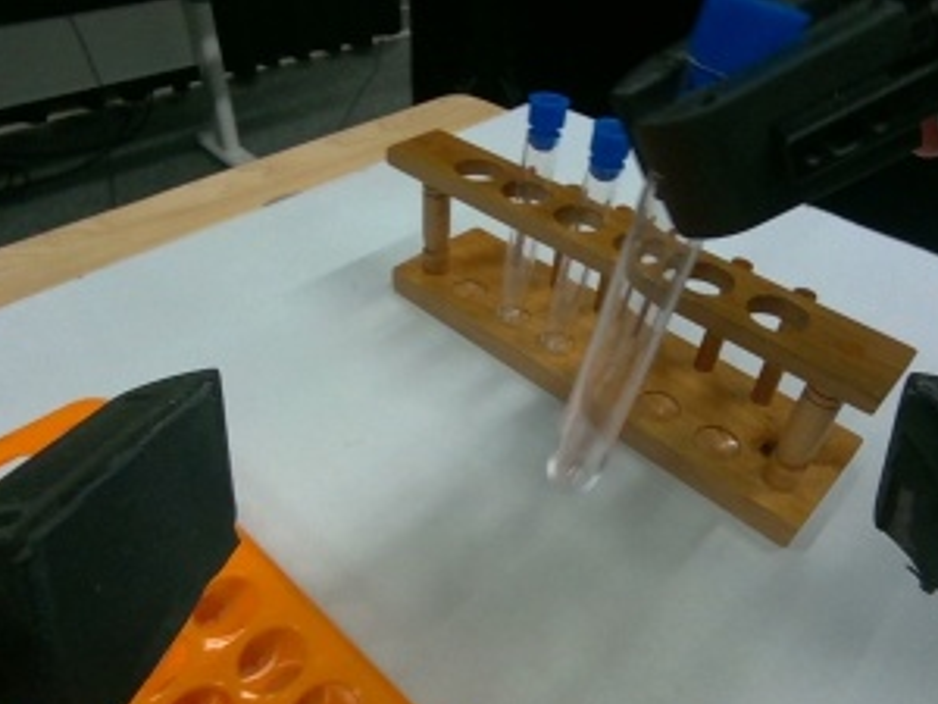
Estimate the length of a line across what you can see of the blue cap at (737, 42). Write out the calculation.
Physical size ≈ 1.6 cm
Edges: (689, 42), (792, 42)
Size in pixels = 792 - 689 = 103 px
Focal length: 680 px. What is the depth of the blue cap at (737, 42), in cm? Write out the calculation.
Distance = focal length × physical size / size in pixels = 680 × 1.6 / 103 = 10.6 cm
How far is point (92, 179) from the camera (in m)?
1.709
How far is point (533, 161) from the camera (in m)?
0.294
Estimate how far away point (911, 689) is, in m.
0.233
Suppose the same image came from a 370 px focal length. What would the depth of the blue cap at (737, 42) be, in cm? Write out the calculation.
Distance = focal length × physical size / size in pixels = 370 × 1.6 / 103 = 5.7 cm
